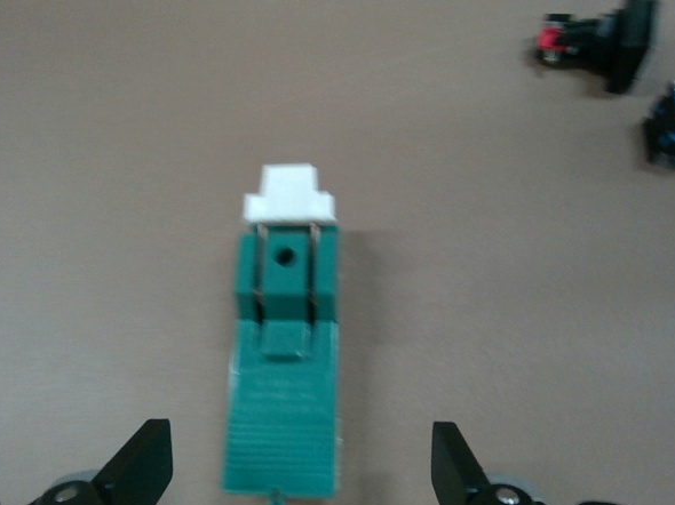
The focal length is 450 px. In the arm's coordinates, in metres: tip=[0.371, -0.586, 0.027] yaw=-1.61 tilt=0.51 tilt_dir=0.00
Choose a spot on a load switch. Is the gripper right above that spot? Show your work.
Load switch: at (286, 378)
Going straight down, the gripper lands at: (303, 447)
Error right in the picture ≈ -0.007 m
Error up in the picture ≈ 0.027 m
Picture right, in the arm's axes = (cos(yaw), sin(yaw)) = (cos(-1.61), sin(-1.61)) = (-0.039, -0.999)
Picture up, in the arm's axes = (-sin(yaw), cos(yaw)) = (0.999, -0.039)
Move = error right * picture right + error up * picture up = -0.007 * (-0.039, -0.999) + 0.027 * (0.999, -0.039) = (0.027, 0.006) m
Target = tip + move = (0.371, -0.586) + (0.027, 0.006) = (0.398, -0.580) m
Length of the move = sqrt(0.027^2 + 0.006^2) = 0.028 m
Lined up (within 0.02 m)? 0.028 >= 0.02, so no
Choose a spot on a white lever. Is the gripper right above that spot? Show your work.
White lever: at (288, 199)
Going straight down, the gripper lands at: (303, 447)
Error right in the picture ≈ -0.005 m
Error up in the picture ≈ 0.100 m
Picture right, in the arm's axes = (cos(yaw), sin(yaw)) = (cos(-1.61), sin(-1.61)) = (-0.039, -0.999)
Picture up, in the arm's axes = (-sin(yaw), cos(yaw)) = (0.999, -0.039)
Move = error right * picture right + error up * picture up = -0.005 * (-0.039, -0.999) + 0.100 * (0.999, -0.039) = (0.100, 0.001) m
Target = tip + move = (0.371, -0.586) + (0.100, 0.001) = (0.471, -0.585) m
Length of the move = sqrt(0.100^2 + 0.001^2) = 0.100 m
Lined up (within 0.02 m)? 0.100 >= 0.02, so no
